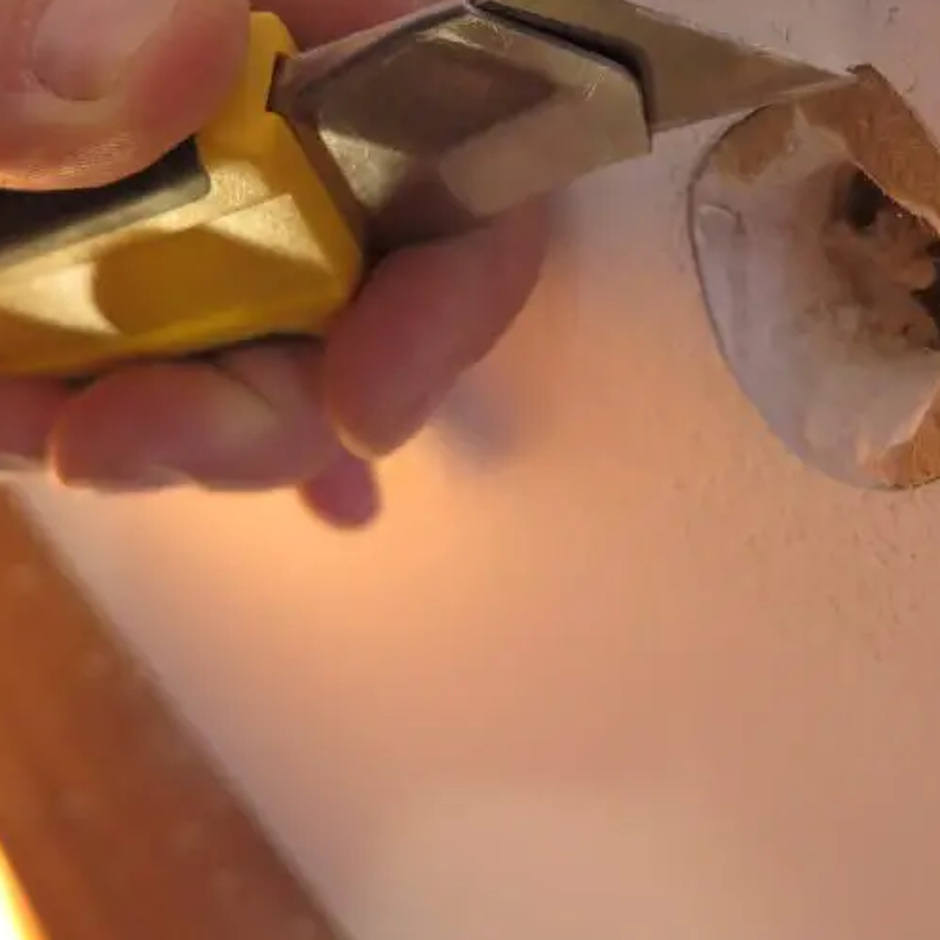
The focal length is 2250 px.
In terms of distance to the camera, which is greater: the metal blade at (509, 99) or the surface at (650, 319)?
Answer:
The surface at (650, 319).
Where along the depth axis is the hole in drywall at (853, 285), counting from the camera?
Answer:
25.9 centimetres.
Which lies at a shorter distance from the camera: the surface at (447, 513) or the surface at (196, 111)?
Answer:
The surface at (196, 111).
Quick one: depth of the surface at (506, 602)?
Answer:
31.6 centimetres.
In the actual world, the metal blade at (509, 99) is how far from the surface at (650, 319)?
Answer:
4.8 centimetres.
